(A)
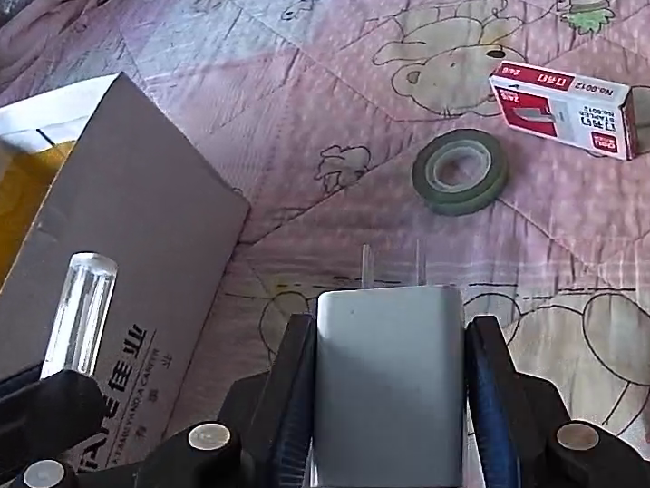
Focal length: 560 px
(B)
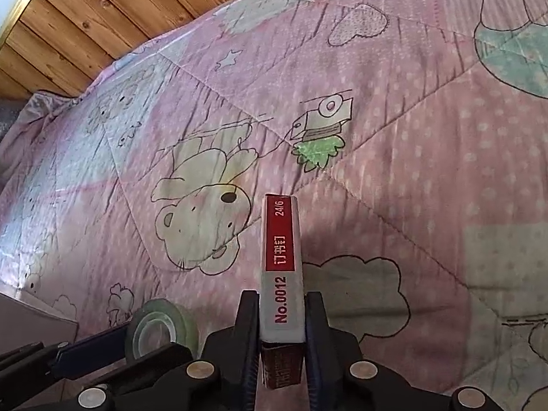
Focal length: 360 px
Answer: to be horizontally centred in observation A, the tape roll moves left.
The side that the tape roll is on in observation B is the left.
